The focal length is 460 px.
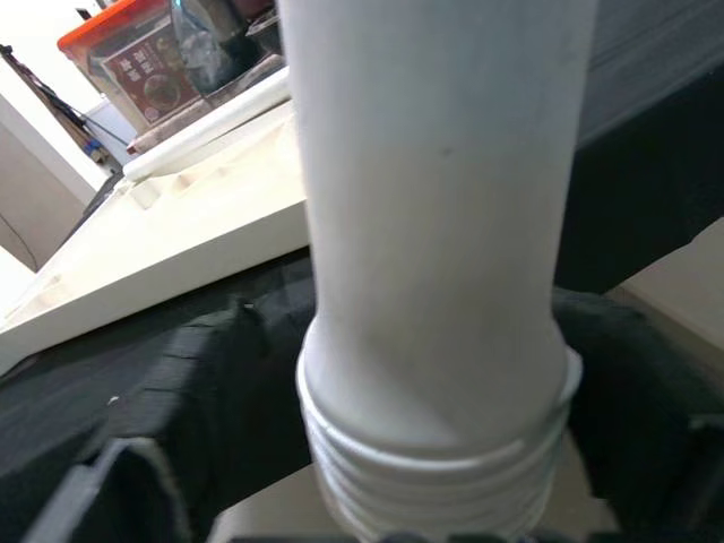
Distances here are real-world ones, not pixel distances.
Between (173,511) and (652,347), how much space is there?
7.4cm

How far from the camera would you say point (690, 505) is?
6.1 cm

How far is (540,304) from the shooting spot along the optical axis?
0.068 m

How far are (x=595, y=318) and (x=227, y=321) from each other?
67mm

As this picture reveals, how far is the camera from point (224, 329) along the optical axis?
0.287ft

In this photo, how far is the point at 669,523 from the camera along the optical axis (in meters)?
0.063

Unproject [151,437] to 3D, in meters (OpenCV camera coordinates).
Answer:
(-0.028, 0.022, 0.061)

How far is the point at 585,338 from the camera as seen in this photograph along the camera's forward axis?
0.251ft

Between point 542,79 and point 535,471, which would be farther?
point 535,471

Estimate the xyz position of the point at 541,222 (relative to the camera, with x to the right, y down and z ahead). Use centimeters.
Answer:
(2.4, -0.7, 6.2)

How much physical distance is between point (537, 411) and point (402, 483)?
2.3 cm

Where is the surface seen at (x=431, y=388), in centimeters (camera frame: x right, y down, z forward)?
(0.9, 1.6, 6.3)

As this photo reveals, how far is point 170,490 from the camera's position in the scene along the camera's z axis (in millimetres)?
63

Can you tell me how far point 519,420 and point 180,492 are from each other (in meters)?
0.050

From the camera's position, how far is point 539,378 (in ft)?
0.227

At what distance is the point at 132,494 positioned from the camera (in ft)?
0.198

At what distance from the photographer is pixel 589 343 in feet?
0.247

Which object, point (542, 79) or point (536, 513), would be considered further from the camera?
point (536, 513)

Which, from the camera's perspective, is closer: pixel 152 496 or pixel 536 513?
pixel 152 496

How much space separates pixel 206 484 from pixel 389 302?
4.1 centimetres
